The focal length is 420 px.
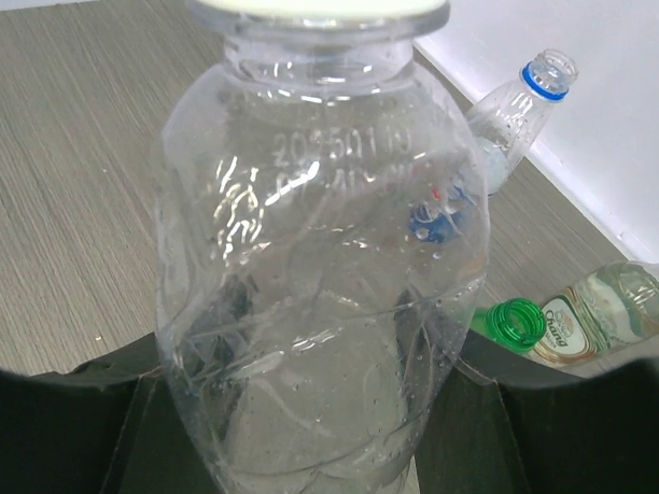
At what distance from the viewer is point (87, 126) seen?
16.77 inches

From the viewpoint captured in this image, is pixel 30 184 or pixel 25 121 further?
pixel 25 121

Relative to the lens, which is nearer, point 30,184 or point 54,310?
point 54,310

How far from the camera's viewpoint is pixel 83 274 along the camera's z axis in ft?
1.15

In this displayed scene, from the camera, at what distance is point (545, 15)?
20.33 inches

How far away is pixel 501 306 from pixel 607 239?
1.214ft

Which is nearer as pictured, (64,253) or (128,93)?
(64,253)

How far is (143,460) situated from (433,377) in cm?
5.9

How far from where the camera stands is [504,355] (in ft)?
0.28

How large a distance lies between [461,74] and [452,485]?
66.2 centimetres

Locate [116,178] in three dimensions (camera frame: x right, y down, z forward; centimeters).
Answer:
(-20.5, -6.6, 40.3)

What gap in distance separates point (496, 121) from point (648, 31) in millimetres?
320

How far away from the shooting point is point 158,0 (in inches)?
21.94

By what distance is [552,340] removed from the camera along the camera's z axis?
14.69 inches

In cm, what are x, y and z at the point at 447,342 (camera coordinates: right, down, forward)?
(2.6, 2.1, 9.1)

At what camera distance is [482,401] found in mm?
63

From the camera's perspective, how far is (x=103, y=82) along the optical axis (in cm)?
46.1
